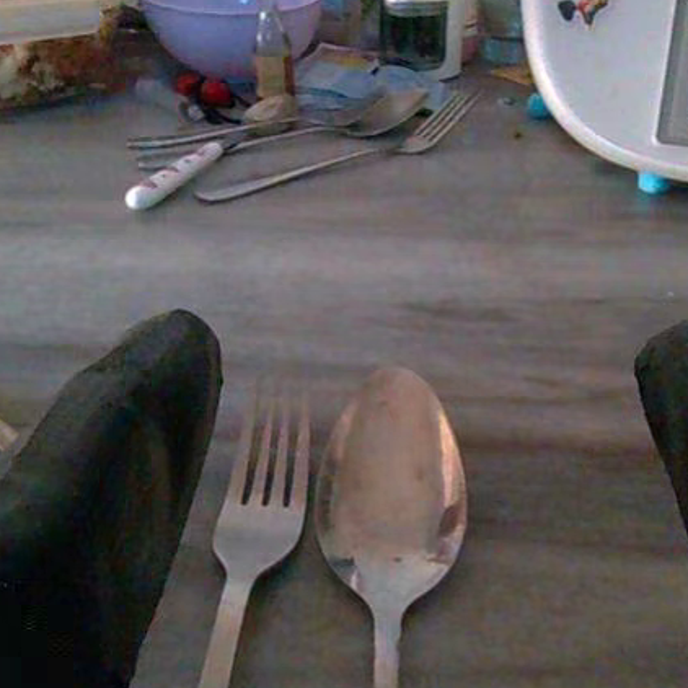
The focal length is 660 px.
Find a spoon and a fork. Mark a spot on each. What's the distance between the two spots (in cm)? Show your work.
Spoon: at (392, 489), depth ≈ 17.8 cm
Fork: at (248, 529), depth ≈ 16.8 cm
Offset across the image ≈ 3.7 cm
Depth offset = 17.8 - 16.8 = 1.0 cm
Distance = sqrt(offset across the image^2 + depth offset^2) = sqrt(3.7^2 + 1.0^2) = 3.8 cm
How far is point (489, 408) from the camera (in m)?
0.21
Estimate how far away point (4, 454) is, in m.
0.06
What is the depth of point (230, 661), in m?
0.14
